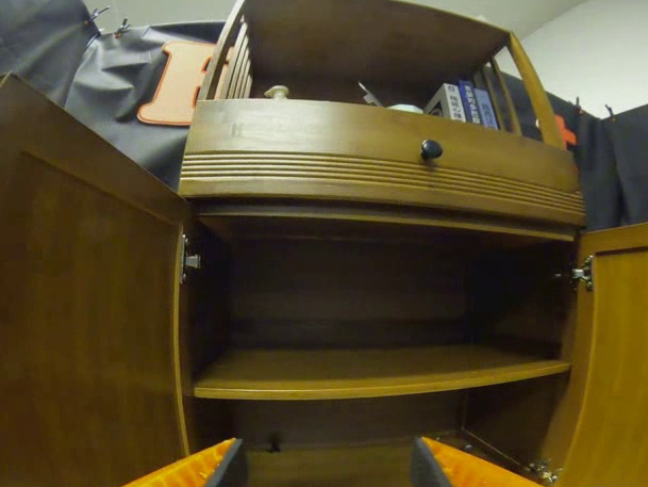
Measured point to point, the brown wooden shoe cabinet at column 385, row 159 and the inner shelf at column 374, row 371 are 29.5 centimetres apart.
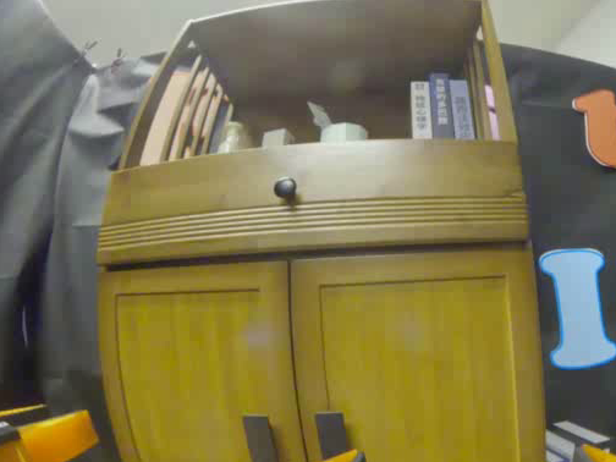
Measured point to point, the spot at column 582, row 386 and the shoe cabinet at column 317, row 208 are 72.4 centimetres apart.
